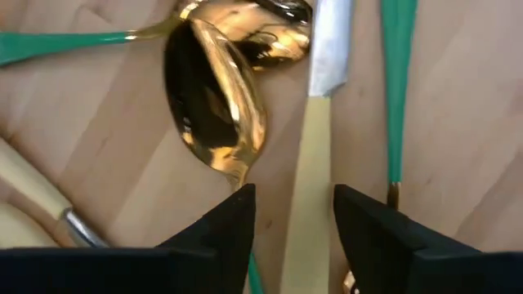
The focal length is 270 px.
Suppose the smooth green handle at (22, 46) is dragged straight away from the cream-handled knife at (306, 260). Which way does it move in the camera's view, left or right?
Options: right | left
left
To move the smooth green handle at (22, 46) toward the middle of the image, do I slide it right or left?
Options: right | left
right
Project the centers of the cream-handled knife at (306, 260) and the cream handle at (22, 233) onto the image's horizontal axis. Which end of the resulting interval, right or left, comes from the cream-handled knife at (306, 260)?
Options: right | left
right
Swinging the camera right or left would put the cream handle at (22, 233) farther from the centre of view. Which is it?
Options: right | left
right
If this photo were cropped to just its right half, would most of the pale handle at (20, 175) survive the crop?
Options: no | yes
no
